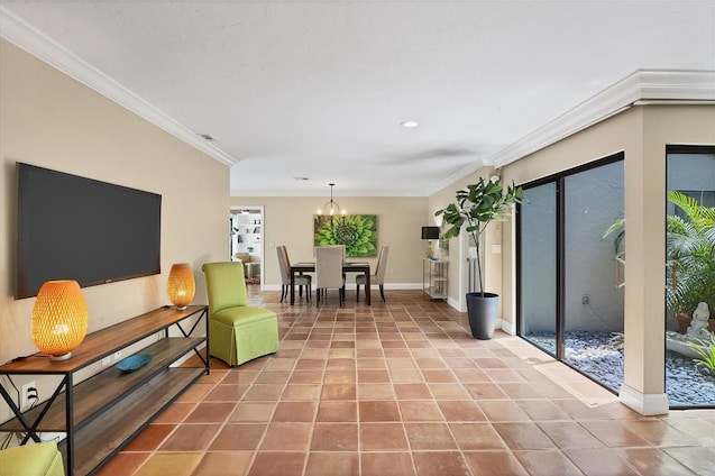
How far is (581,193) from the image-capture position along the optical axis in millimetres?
3473

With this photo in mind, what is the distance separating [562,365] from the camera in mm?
3402

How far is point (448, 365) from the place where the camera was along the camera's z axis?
338 centimetres

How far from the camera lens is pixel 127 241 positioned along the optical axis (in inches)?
103

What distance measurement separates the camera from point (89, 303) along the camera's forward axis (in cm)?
229

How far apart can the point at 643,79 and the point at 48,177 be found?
375 cm

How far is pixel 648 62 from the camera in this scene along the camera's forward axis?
216 cm

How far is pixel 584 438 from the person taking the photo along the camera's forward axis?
7.08 ft

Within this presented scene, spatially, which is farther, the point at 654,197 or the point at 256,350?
the point at 256,350

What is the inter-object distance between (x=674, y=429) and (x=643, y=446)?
15.3 inches

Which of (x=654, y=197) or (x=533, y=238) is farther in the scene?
(x=533, y=238)

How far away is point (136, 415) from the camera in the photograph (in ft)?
7.58

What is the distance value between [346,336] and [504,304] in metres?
2.19

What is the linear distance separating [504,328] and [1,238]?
16.1ft

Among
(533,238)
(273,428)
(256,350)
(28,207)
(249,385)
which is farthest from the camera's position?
(533,238)

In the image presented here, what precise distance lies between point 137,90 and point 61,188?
97 cm

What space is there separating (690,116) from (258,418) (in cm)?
374

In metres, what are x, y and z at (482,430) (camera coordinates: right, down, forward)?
(0.81, 1.26, 2.24)

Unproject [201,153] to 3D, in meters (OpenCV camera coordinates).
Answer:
(-1.81, -0.99, 3.98)

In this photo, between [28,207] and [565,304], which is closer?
[28,207]

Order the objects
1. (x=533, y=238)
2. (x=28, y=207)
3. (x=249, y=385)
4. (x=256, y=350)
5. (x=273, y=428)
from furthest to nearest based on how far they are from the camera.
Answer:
(x=533, y=238)
(x=256, y=350)
(x=249, y=385)
(x=273, y=428)
(x=28, y=207)

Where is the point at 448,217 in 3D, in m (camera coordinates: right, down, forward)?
(1.13, -0.26, 4.26)

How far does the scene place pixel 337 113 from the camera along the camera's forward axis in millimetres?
3041
